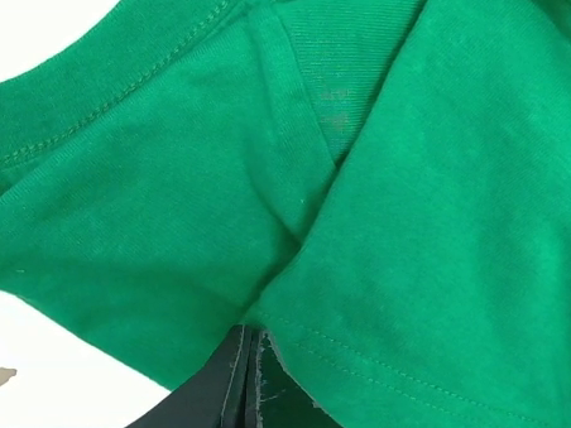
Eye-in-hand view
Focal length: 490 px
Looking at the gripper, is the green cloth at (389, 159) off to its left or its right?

right

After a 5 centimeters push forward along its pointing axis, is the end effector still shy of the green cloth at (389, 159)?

nope

